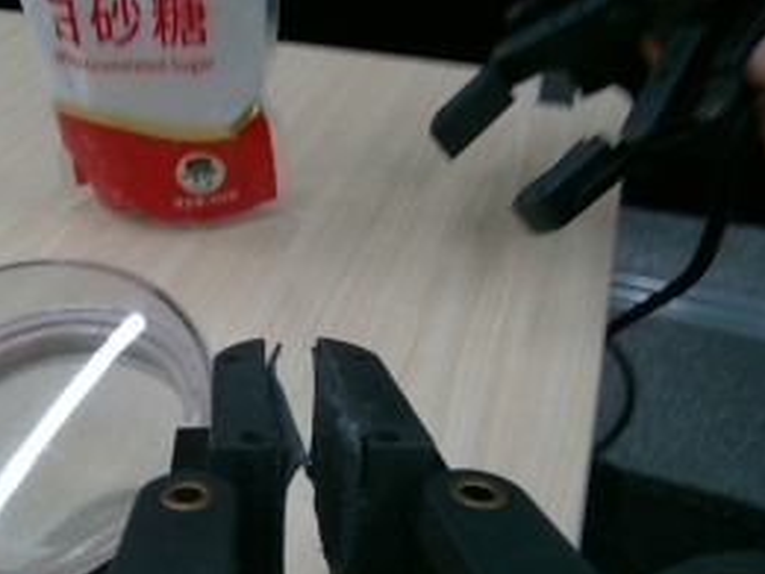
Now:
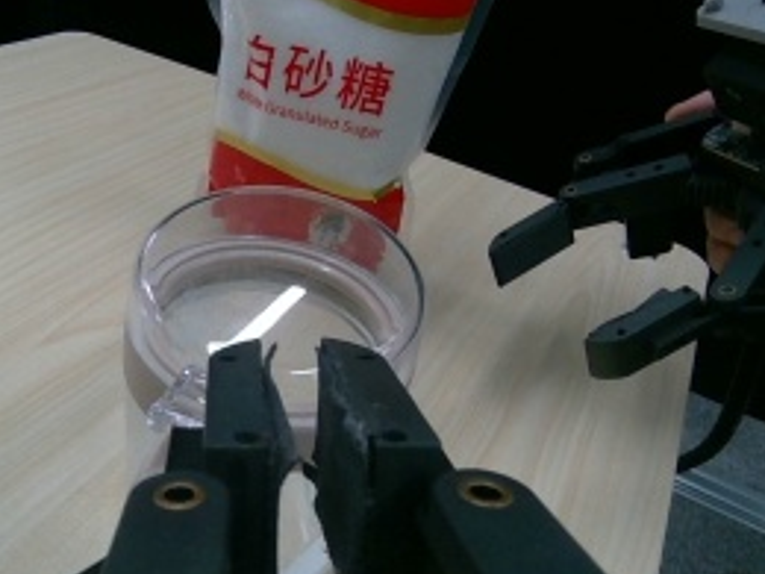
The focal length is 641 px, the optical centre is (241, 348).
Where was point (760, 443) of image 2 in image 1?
[752, 246]
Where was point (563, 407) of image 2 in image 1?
[479, 308]
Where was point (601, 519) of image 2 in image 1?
[524, 424]
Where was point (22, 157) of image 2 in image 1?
out of view
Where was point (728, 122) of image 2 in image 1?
out of view
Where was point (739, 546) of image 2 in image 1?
[744, 356]
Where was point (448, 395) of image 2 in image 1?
[355, 326]
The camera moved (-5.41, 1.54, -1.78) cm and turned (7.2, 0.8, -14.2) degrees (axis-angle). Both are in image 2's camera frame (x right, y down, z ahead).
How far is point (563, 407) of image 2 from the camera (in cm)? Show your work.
In image 1: (479, 308)
Lens distortion: small
With the camera's turn undone = (479, 308) rotated by (-7.2, -0.8, 14.2) degrees = (463, 446)
Shift in x = 463 - 563 = -100 px
Pixels from centre = 463 - 241 = 222 px
Depth = (focal length * move right - pixels from centre * move ahead) / shift = (641 * (-5.41) - 222 * (-1.78)) / (-100) = (-3467.81 - (-395.16)) / (-100) = -3072.65 / (-100) = 30.7 cm
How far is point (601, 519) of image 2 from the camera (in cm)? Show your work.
In image 1: (524, 424)
Lens distortion: small
With the camera's turn undone = (524, 424) rotated by (-7.2, -0.8, 14.2) degrees = (484, 574)
Shift in x = 484 - 601 = -117 px
Pixels from centre = 484 - 241 = 243 px
Depth = (focal length * move right - pixels from centre * move ahead) / shift = (641 * (-5.41) - 243 * (-1.78)) / (-117) = (-3467.81 - (-432.54)) / (-117) = -3035.27 / (-117) = 25.9 cm
